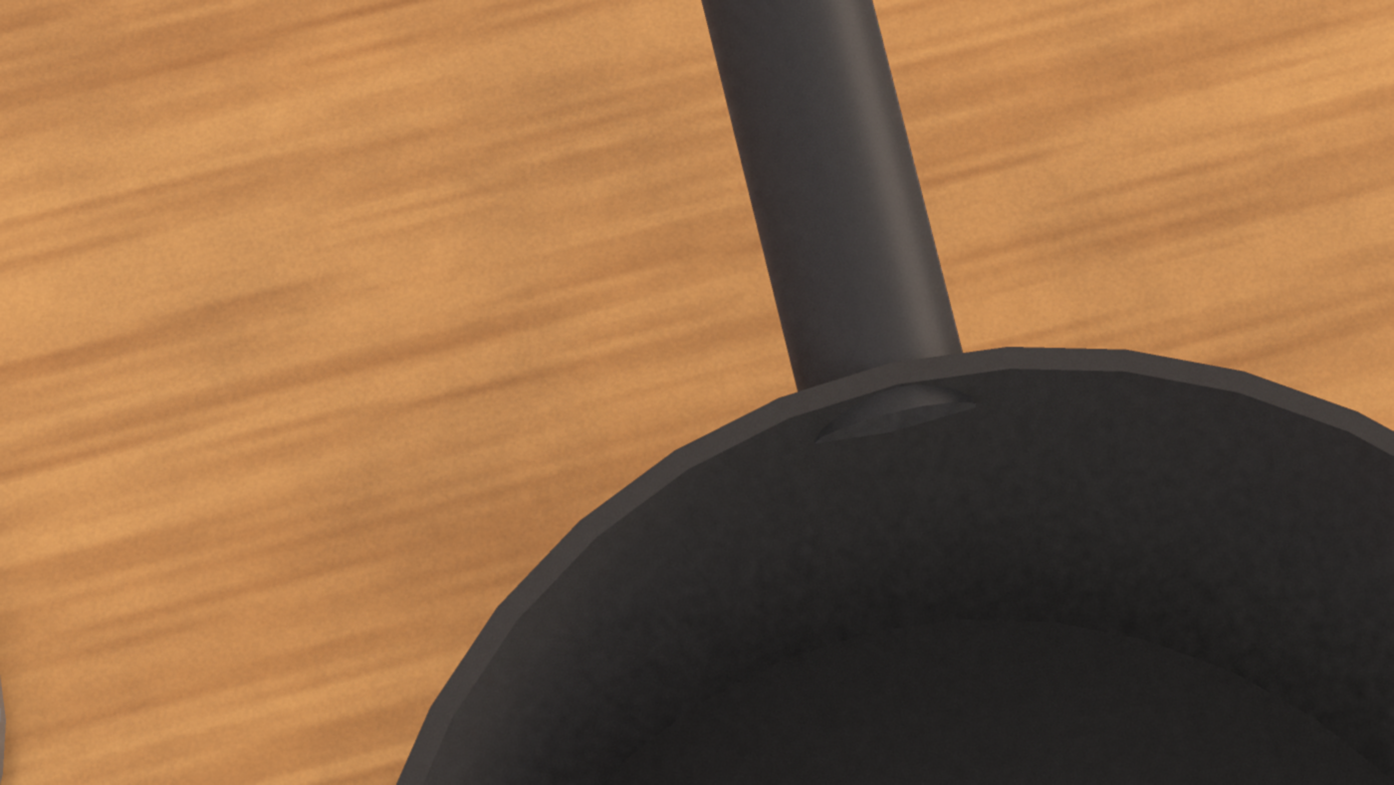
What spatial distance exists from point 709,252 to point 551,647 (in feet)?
0.391

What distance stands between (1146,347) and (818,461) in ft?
0.350

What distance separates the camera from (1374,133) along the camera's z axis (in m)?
0.536

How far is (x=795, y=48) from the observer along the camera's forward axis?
0.427 meters

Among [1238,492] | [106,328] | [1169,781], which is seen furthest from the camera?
[106,328]

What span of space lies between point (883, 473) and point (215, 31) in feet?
0.524

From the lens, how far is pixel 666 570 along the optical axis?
1.436ft

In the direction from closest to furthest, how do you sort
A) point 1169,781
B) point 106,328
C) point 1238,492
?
point 1238,492 < point 1169,781 < point 106,328

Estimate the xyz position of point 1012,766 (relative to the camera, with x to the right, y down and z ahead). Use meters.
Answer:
(0.046, 0.055, 0.493)

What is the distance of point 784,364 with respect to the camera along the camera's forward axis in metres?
0.521

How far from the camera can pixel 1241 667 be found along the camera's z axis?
0.495 meters

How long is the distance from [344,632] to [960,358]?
0.128 meters

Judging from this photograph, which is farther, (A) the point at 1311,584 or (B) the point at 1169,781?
(B) the point at 1169,781

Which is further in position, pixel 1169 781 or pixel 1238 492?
pixel 1169 781

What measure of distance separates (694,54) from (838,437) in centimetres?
13.2

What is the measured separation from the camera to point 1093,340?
0.523 meters

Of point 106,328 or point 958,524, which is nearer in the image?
point 958,524

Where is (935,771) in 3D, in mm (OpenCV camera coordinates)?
(35, 56, 492)

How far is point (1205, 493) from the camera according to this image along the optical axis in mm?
447

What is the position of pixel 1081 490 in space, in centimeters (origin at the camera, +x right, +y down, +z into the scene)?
(5.2, 1.3, 45.4)

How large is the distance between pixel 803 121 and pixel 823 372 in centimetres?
3.2

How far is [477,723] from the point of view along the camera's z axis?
41.3cm

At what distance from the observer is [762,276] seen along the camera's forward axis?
0.527m
